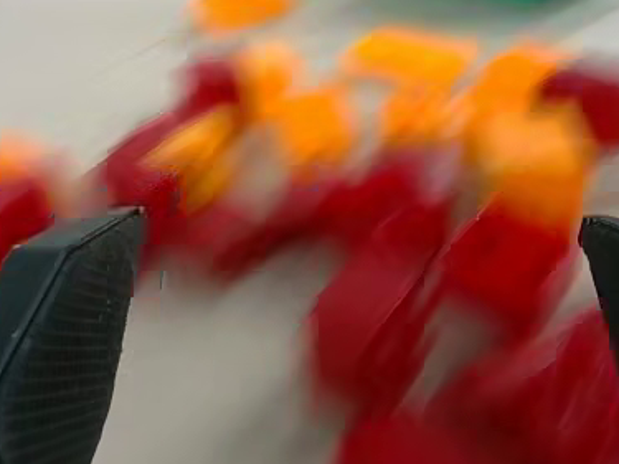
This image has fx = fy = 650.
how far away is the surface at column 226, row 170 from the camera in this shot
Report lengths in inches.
about 10.5 inches
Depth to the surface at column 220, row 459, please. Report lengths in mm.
about 170 millimeters
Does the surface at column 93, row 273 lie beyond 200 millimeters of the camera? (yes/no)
no
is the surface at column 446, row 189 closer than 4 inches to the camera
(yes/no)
no
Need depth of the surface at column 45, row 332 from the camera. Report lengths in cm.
about 6.8 centimeters
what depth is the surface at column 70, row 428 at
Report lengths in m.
about 0.075 meters
